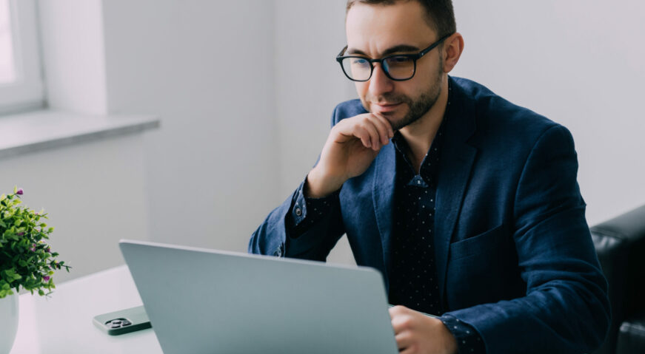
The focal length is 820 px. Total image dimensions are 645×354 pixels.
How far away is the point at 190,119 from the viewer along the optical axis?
10.2 feet

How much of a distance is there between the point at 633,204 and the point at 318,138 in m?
1.25

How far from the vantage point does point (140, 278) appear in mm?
1119

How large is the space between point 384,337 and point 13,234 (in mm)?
592

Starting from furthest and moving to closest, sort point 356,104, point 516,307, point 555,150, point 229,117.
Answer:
point 229,117 > point 356,104 > point 555,150 > point 516,307

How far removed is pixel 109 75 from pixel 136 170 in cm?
34

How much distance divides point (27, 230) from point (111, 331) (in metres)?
0.22

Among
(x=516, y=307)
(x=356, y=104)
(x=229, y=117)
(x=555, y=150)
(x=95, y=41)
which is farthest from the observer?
(x=229, y=117)

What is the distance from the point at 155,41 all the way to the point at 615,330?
181cm

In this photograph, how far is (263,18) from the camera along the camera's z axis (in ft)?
11.0

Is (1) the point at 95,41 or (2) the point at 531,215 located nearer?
(2) the point at 531,215

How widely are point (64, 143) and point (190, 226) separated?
2.58ft

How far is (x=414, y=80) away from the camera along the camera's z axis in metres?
1.49

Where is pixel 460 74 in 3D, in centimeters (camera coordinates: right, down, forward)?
(53, -39, 312)

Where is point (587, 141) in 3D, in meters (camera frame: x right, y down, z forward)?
(0.95, -0.13, 2.91)

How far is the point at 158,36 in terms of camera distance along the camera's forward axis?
293 centimetres

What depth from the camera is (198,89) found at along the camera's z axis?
312 centimetres

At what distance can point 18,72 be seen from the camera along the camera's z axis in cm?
285

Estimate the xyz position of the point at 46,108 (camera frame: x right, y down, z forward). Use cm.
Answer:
(-99, -25, 297)

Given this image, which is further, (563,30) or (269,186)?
(269,186)

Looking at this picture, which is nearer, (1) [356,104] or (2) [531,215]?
(2) [531,215]

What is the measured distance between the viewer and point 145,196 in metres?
2.87

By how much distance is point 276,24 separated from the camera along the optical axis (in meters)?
3.40
